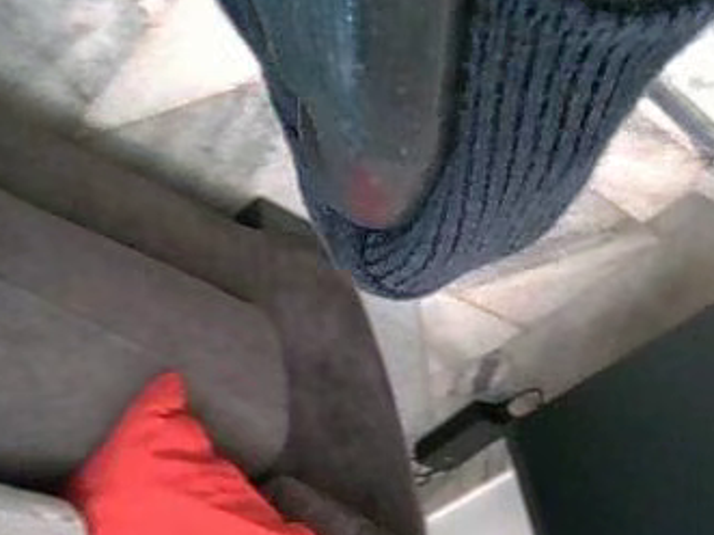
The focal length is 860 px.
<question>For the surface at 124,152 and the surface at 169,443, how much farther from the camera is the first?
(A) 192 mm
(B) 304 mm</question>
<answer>(B)</answer>
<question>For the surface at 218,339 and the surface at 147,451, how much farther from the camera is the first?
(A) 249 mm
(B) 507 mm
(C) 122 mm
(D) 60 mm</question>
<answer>(C)</answer>
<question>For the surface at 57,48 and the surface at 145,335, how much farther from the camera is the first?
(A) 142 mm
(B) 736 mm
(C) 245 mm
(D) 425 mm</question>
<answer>(A)</answer>
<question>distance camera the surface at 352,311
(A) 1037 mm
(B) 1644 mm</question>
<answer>(A)</answer>
